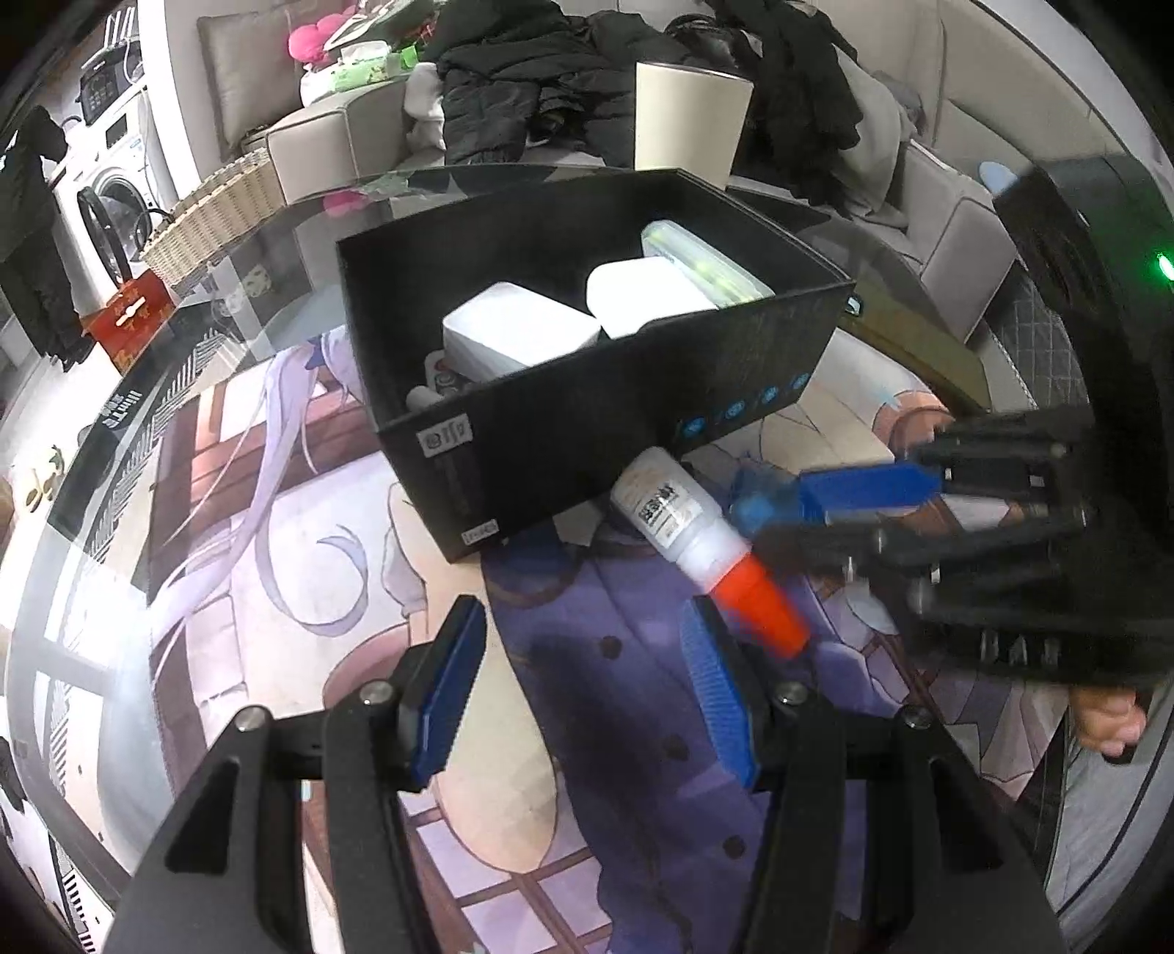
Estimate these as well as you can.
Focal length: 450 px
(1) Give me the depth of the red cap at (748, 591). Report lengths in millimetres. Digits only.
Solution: 134
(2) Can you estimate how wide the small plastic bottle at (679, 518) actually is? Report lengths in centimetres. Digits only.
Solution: 2.2
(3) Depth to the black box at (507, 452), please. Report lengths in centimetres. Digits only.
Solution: 11.6
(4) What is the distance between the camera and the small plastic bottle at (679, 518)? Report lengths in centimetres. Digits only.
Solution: 14.3
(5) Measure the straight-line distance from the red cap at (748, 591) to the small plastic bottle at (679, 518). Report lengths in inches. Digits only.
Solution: 1.3
